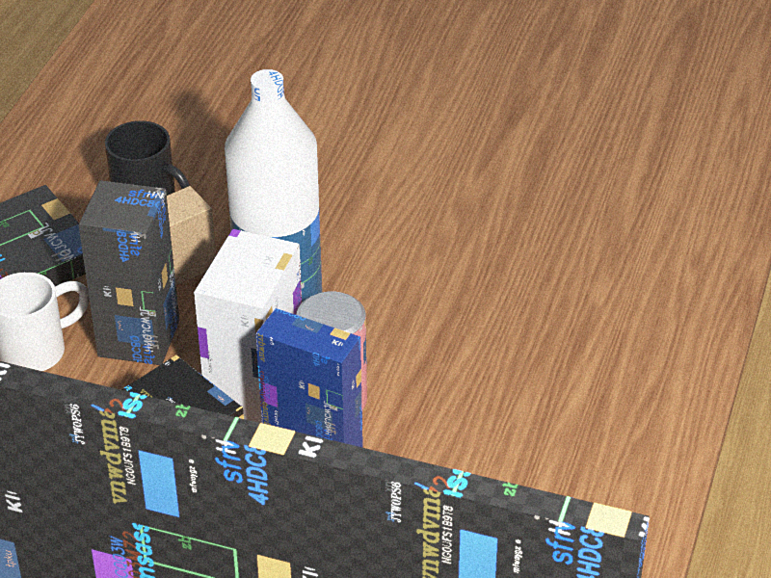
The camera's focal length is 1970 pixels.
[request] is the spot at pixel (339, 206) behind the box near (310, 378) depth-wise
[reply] Yes
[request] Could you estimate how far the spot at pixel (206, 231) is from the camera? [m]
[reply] Roughly 2.1 m
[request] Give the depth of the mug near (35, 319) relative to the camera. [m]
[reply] Roughly 1.9 m
